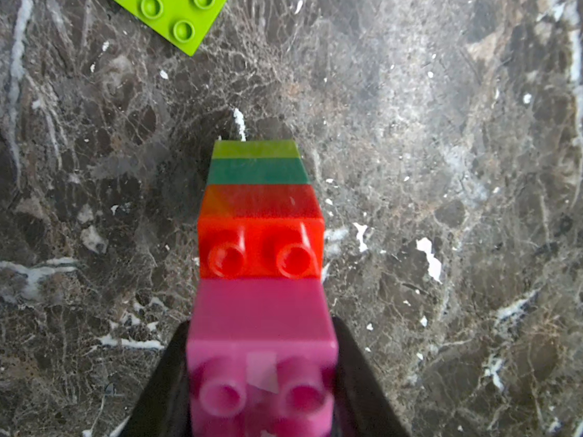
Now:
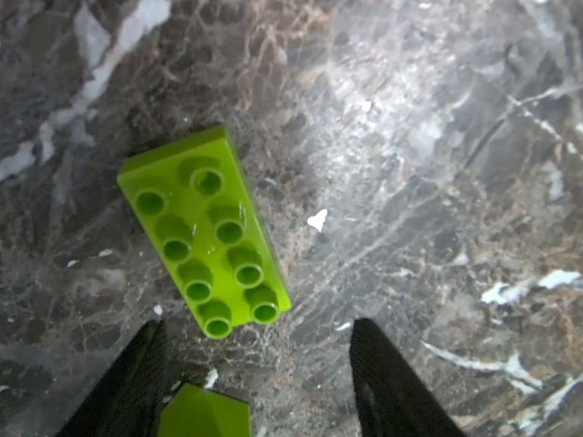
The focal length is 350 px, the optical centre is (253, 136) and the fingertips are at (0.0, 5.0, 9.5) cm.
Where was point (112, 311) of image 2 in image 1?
[137, 93]
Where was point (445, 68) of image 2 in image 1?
out of view
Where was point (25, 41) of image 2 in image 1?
out of view
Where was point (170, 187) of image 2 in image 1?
out of view
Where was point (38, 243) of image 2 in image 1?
[67, 63]
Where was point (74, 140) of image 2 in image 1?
out of view
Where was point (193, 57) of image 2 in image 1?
out of view
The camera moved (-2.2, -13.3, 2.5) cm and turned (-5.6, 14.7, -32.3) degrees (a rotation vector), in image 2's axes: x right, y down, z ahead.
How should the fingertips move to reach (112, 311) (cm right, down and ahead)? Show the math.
Same point in image 1: (137, 93)
Lens distortion: small
Without the rotation = (137, 93) rotated by (5.6, -14.7, 32.3) degrees = (86, -39)
Shift in y = -39 - 311 = -350 px
Pixels from centre = -39 - 136 = -175 px
Depth = (focal length × move down - pixels from centre × move ahead) / shift = (350 × (-13.3) - (-175) × 2.5) / (-350) = (-4655 - (-437.5)) / (-350) = -4217.5 / (-350) = 12.1 cm
Right of the camera ≈ -4.9 cm
Down from the camera ≈ 5.7 cm
From the fingertips = (right, down, depth) - fingertips = (-4.9, 5.7, 12.1) - (0.0, 5.0, 9.5) = (-4.9, 0.7, 2.6) cm
Between the fingers? no
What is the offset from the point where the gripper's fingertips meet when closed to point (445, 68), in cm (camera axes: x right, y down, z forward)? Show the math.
Same point in image 1: out of view, so can't triangulate
Estimated depth ≈ 9.7 cm
Right of the camera = (x - centre x) × depth / focal length = (445 - 253) × 9.7 / 350 = 5.3 cm
Down from the camera = (y - centre y) × depth / focal length = (68 - 136) × 9.7 / 350 = -1.9 cm
From the fingertips = (right, down, depth) - fingertips = (5.3, -1.9, 9.7) - (0.0, 5.0, 9.5) = (5.3, -6.9, 0.2) cm
Between the fingers? no
